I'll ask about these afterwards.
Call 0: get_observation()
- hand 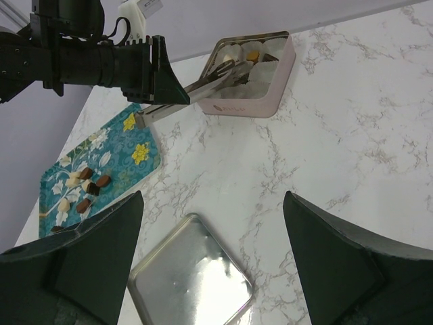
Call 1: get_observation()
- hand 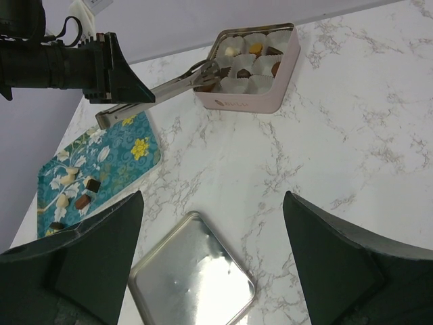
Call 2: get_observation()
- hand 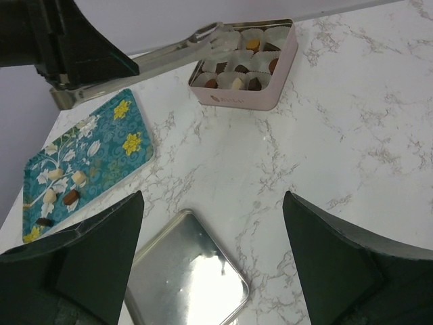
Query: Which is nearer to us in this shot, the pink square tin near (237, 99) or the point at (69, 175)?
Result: I'd say the pink square tin near (237, 99).
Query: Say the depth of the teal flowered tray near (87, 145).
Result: Roughly 67.4 cm from the viewpoint.
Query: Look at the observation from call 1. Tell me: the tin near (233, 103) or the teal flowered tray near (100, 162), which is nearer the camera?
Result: It's the tin.
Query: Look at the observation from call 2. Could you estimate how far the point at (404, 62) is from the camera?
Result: The depth is 44.0 cm.
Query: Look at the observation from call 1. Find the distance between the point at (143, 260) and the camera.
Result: 48.9 cm, roughly.
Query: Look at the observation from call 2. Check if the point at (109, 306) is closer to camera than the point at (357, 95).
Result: yes
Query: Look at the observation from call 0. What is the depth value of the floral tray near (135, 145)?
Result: Looks like 66.4 cm.
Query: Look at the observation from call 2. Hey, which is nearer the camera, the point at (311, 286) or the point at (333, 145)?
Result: The nearer one is the point at (311, 286).
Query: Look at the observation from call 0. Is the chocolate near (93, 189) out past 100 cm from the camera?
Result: no
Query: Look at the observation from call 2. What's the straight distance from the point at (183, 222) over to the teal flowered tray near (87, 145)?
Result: They're about 37.0 cm apart.
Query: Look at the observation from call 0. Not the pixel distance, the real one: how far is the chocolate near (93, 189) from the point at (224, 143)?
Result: About 34.2 cm apart.
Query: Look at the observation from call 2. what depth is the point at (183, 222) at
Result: Roughly 47.0 cm from the viewpoint.
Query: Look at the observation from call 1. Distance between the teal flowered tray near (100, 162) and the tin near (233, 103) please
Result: My estimate is 37.6 cm.
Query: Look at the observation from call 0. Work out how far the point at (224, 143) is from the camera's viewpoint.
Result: 54.6 cm or so.
